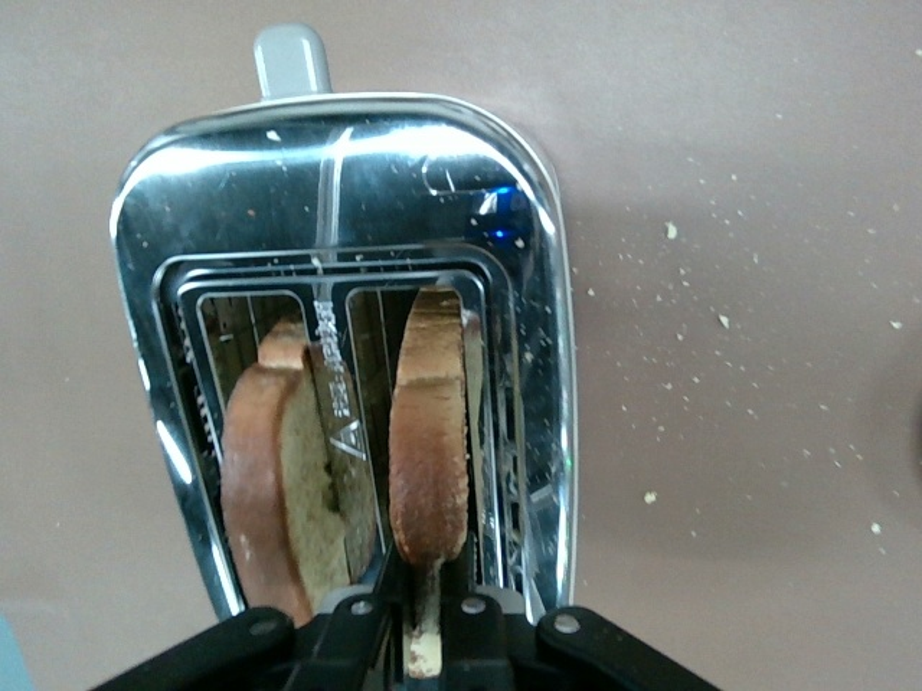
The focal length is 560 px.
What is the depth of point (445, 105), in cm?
15.6
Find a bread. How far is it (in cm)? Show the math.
Pixel: (427, 442)
Edges: (391, 428), (464, 428)
Apparent size = 464 - 391 = 73 px
Real size ~ 1.8 cm
Distance = focal length * real size / apparent size = 560 * 1.8 / 73 = 13.8 cm
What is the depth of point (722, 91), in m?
0.30
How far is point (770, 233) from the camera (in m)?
0.32
